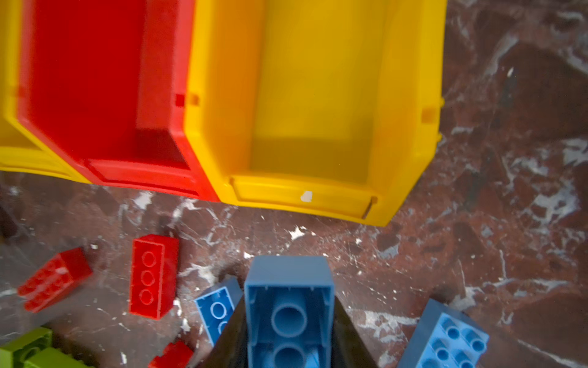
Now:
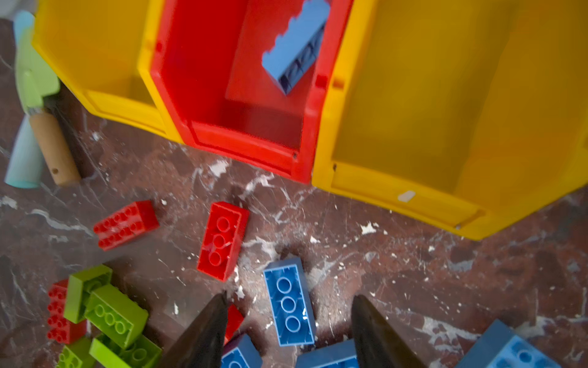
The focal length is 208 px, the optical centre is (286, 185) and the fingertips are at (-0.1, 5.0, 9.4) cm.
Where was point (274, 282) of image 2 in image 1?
[209, 309]
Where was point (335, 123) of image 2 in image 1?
[202, 139]
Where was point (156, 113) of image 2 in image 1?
[51, 158]
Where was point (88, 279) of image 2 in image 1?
[19, 348]
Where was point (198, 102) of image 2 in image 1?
[95, 139]
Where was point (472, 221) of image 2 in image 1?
[370, 209]
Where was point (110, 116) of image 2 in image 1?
[15, 168]
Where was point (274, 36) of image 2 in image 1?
[172, 58]
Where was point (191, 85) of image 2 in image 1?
[81, 123]
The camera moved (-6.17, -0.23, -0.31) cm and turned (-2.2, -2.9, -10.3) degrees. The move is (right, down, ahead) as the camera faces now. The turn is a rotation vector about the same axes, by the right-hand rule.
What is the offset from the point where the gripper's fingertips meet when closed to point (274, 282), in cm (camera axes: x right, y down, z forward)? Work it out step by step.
Same point in image 1: (209, 309)
Lens distortion: small
With the camera's turn undone = (209, 309) rotated by (2.2, 2.9, 10.3) degrees = (203, 282)
Disparity in x = 203 - 274 = -71 px
Pixels from centre = 203 - 286 = -83 px
Depth = (focal length * move right - pixels from centre * move ahead) / disparity = (208 * (-6.17) - (-83) * (-0.31)) / (-71) = (-1283.36 - 25.73) / (-71) = -1309.09 / (-71) = 18.4 cm
Right of the camera: about -1.0 cm
Down from the camera: about 8.1 cm
Offset = (right, down, depth) - fingertips = (-1.0, 8.1, 18.4) - (-0.1, 5.0, 9.4) = (-0.9, 3.1, 9.0) cm
Between the fingers? no
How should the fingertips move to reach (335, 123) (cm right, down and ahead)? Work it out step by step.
Same point in image 1: (202, 139)
Lens distortion: small
With the camera's turn undone = (202, 139) rotated by (2.2, 2.9, 10.3) degrees = (223, 118)
Disparity in x = 223 - 335 = -112 px
Pixels from centre = 223 - 286 = -63 px
Depth = (focal length * move right - pixels from centre * move ahead) / disparity = (208 * (-6.17) - (-63) * (-0.31)) / (-112) = (-1283.36 - 19.53) / (-112) = -1302.89 / (-112) = 11.6 cm
Right of the camera: about 2.7 cm
Down from the camera: about -3.2 cm
Offset = (right, down, depth) - fingertips = (2.7, -3.2, 11.6) - (-0.1, 5.0, 9.4) = (2.8, -8.2, 2.2) cm
Between the fingers? no
